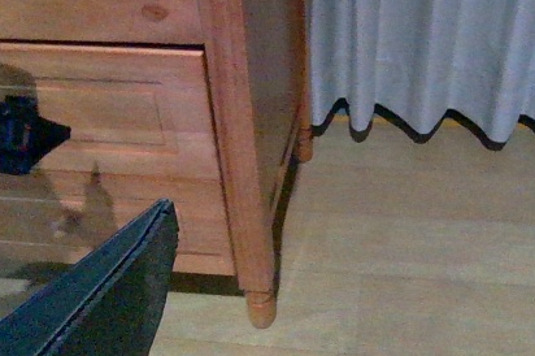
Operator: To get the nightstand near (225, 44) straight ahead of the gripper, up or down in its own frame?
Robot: It's down.
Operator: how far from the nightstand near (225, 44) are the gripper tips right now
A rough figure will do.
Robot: 385 millimeters from the fingertips.
